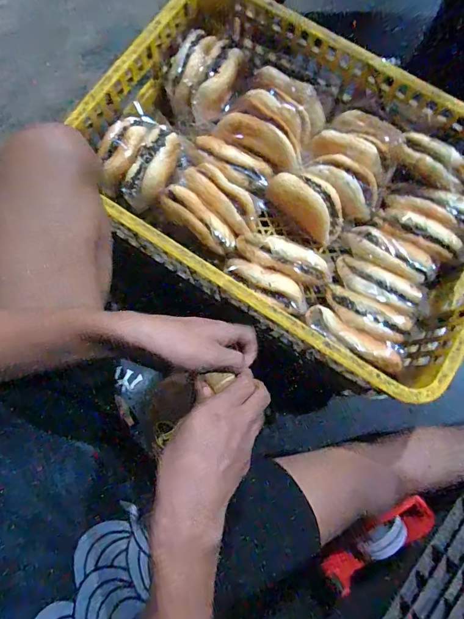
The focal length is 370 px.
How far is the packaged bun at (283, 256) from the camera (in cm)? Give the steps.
Opposite edges: (238, 237), (331, 279)
True size ~ 15.9 cm
Size in pixels = sqrt((331 - 238)**2 + (279 - 237)**2) = 102 px
Depth = focal length * true size / size in pixels = 370 * 15.9 / 102 = 57.7 cm
